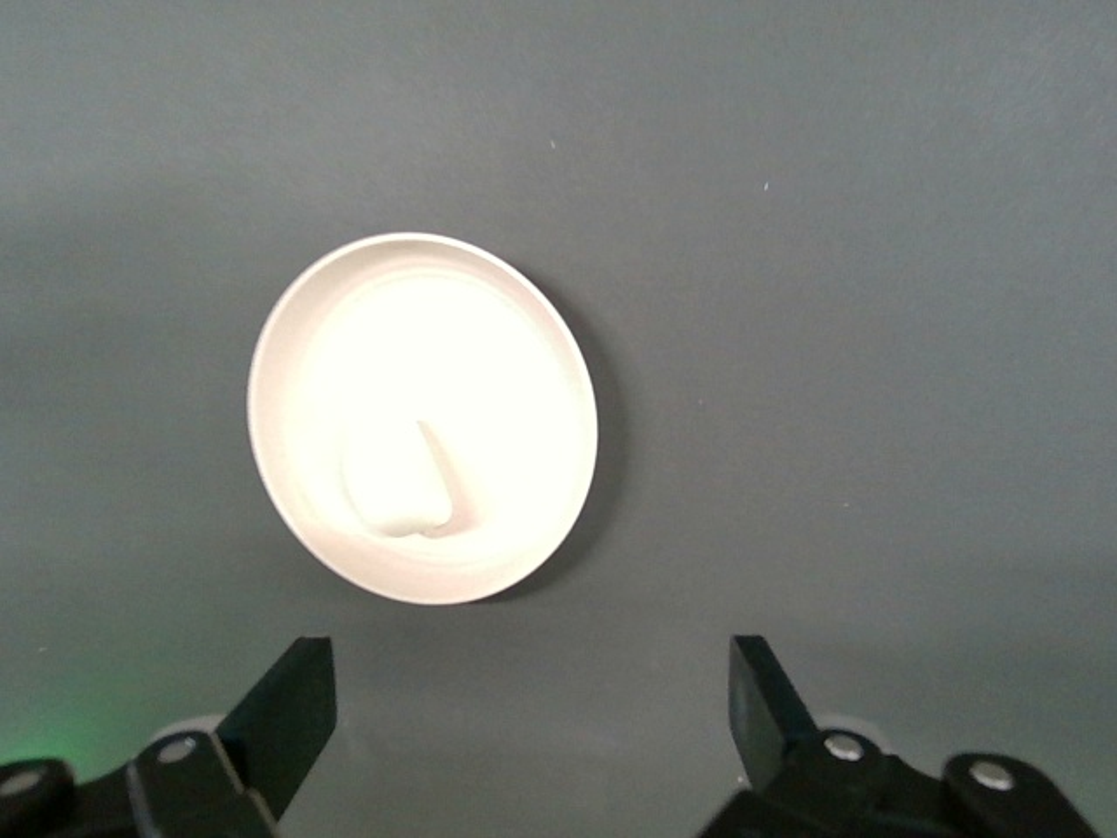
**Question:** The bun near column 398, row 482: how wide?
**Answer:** A grasp on the bun near column 398, row 482 requires a jaw opening of about 5.1 centimetres.

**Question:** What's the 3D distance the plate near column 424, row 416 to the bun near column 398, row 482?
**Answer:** Between the plate near column 424, row 416 and the bun near column 398, row 482, the distance is 4.2 centimetres.

